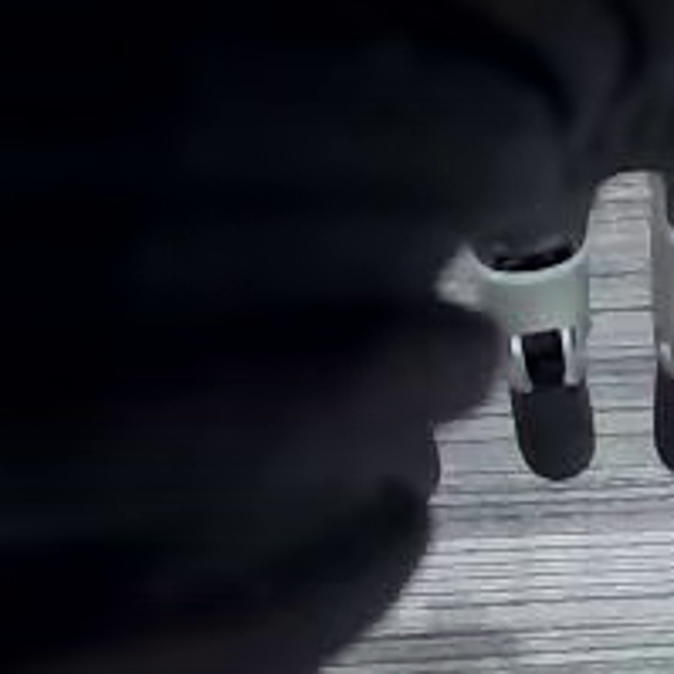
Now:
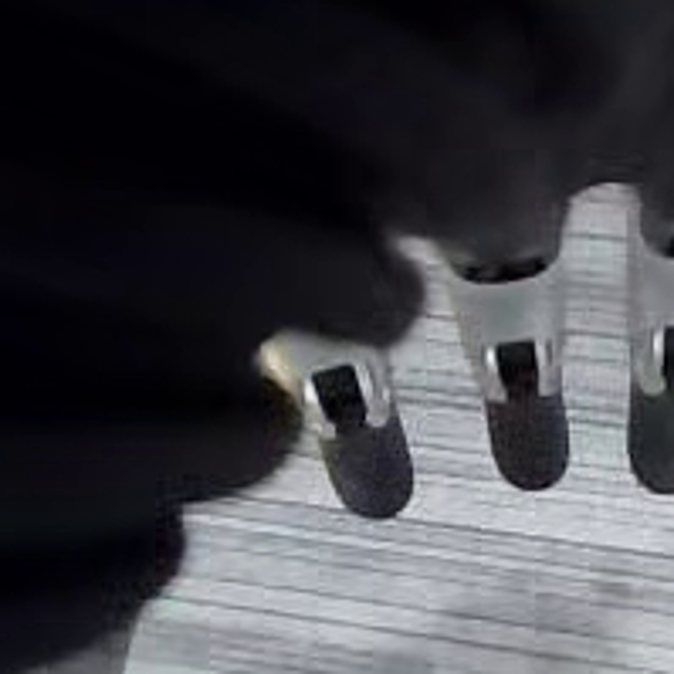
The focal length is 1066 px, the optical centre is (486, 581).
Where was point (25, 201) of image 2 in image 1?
on the gripper
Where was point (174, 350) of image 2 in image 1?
on the gripper
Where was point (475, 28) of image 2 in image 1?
on the gripper
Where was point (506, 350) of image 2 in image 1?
moved
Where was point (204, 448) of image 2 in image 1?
on the gripper
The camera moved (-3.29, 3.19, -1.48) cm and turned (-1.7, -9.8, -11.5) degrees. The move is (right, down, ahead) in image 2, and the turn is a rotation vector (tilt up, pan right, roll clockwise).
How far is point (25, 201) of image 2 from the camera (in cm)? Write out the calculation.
Same point in image 1: it moves with the camera, so can't triangulate
Depth by eye ≈ 5.1 cm
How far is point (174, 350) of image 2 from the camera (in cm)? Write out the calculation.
Same point in image 1: it moves with the camera, so can't triangulate
Depth by eye ≈ 6.3 cm
